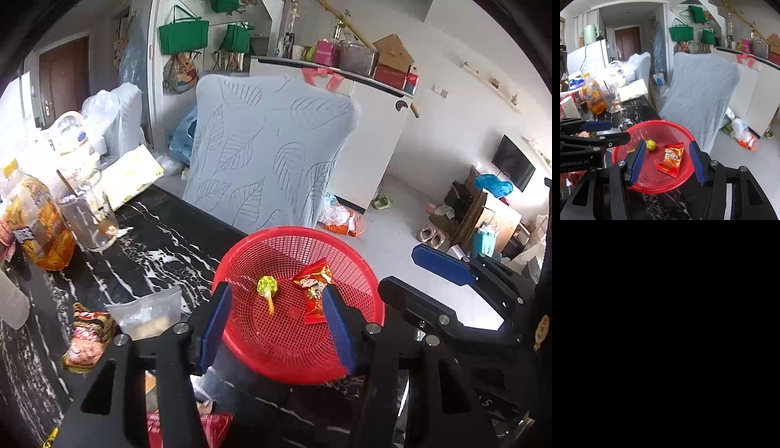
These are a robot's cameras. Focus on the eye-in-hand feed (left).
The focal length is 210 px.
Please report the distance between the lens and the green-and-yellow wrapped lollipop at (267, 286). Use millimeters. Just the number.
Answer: 231
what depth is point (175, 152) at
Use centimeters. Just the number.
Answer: 147.0
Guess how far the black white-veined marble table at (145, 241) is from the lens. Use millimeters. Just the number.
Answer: 281
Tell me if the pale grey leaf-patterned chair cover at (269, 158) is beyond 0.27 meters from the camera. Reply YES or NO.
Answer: YES
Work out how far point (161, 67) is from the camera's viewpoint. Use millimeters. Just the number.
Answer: 1176
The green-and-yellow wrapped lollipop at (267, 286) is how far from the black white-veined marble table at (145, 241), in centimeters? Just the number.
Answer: 20.1
